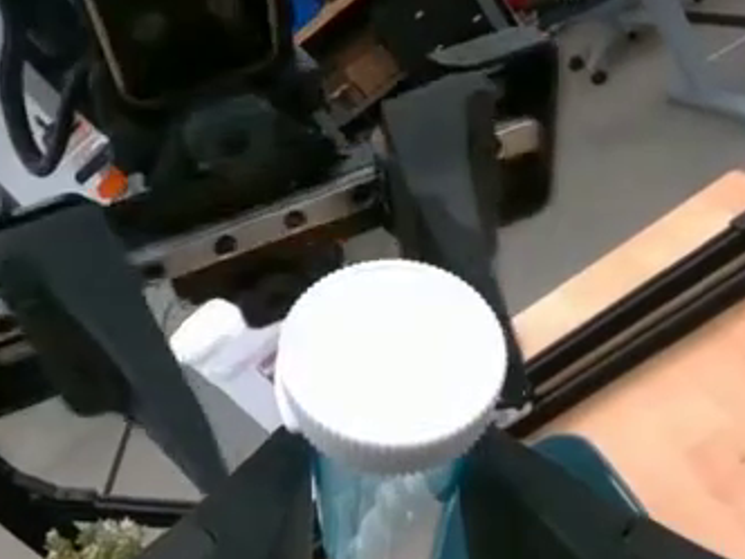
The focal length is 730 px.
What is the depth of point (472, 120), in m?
0.182
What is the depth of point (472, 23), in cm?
398.5
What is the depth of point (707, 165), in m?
2.294
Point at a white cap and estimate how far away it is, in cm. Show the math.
Position in the image: (393, 344)
Edge pixels: (277, 367), (506, 367)
Size in pixels = 506 − 277 = 229 px
Real size ≈ 2.5 cm
Depth = focal length × real size / size in pixels = 730 × 2.5 / 229 = 8.0 cm
